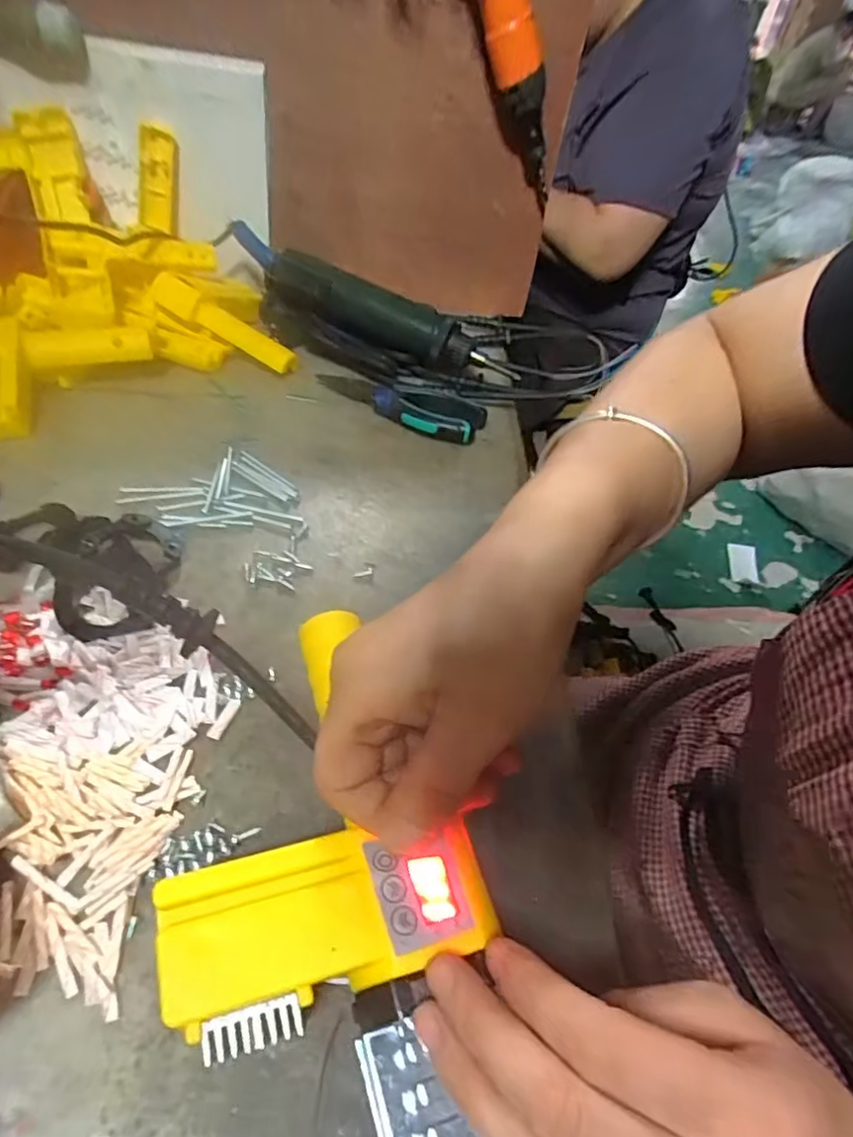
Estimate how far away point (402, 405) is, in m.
0.497
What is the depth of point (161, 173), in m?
0.584
